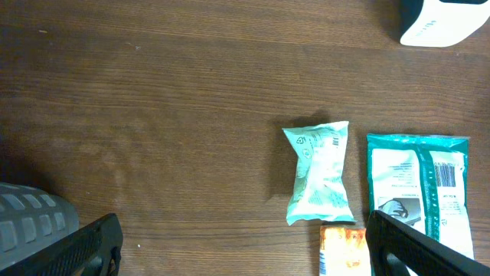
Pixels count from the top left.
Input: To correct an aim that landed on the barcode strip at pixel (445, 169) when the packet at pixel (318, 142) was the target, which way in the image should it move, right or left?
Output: Left
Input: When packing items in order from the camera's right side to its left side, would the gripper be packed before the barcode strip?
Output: No
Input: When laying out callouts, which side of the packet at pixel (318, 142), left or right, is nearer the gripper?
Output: Left
